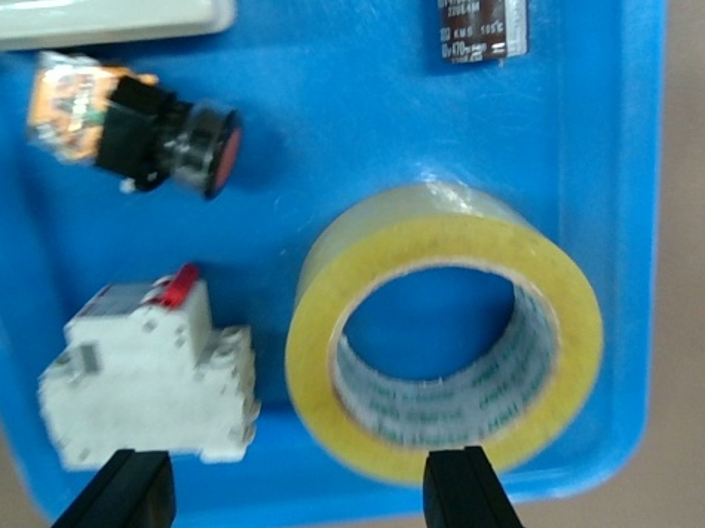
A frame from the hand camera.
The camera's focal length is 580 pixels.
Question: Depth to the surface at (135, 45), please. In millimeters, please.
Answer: roughly 205 mm

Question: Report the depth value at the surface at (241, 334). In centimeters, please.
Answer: roughly 24.2 cm

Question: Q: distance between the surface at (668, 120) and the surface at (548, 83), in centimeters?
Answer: roughly 5.2 cm

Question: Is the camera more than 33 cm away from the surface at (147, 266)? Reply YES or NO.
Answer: NO

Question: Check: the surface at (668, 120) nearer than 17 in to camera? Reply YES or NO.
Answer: YES

